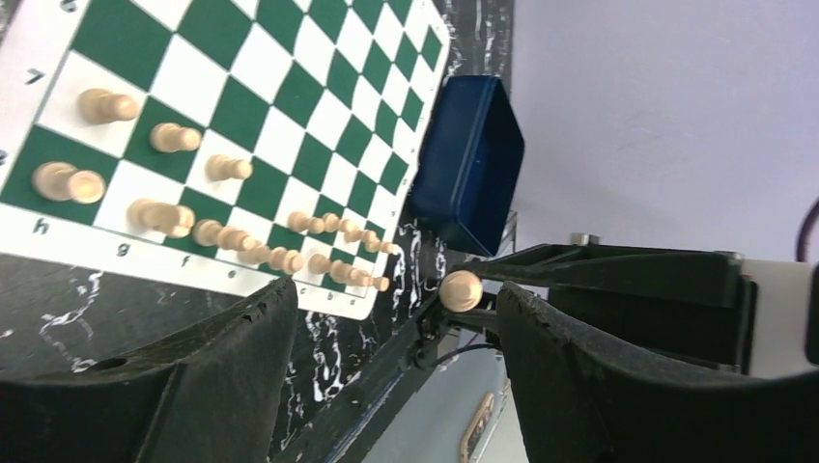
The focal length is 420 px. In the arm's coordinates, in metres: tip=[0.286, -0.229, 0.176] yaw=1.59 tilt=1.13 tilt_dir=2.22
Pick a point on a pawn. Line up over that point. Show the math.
Pawn: pixel (175, 139)
Going straight down, the gripper lands at: (185, 231)
Offset right in the image ≈ 0.013 m, after correcting for the viewing angle (in raw pixels, the point is left of the landing spot)
Offset up in the image ≈ 0.044 m
Image right, in the arm's axes = (cos(yaw), sin(yaw)) = (cos(1.59), sin(1.59)) = (-0.019, 1.000)
Image up, in the arm's axes = (-sin(yaw), cos(yaw)) = (-1.000, -0.019)
Move = offset right × image right + offset up × image up = 0.013 × (-0.019, 1.000) + 0.044 × (-1.000, -0.019) = (-0.044, 0.012) m
New position = tip + move = (0.286, -0.229) + (-0.044, 0.012) = (0.242, -0.217) m
Distance to move = √((-0.044)² + 0.012²) = 0.046 m
Lined up before the move (within 0.02 m)? 0.046 ≥ 0.02, so no
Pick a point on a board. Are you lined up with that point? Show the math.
Board: pixel (299, 79)
Going straight down, the gripper lands at: (185, 231)
Offset right in the image ≈ 0.123 m
Offset up in the image ≈ 0.077 m
Image right, in the arm's axes = (cos(yaw), sin(yaw)) = (cos(1.59), sin(1.59)) = (-0.019, 1.000)
Image up, in the arm's axes = (-sin(yaw), cos(yaw)) = (-1.000, -0.019)
Move = offset right × image right + offset up × image up = 0.123 × (-0.019, 1.000) + 0.077 × (-1.000, -0.019) = (-0.079, 0.122) m
New position = tip + move = (0.286, -0.229) + (-0.079, 0.122) = (0.207, -0.107) m
Distance to move = √((-0.079)² + 0.122²) = 0.145 m
Lined up (within 0.02 m)? 0.145 ≥ 0.02, so no
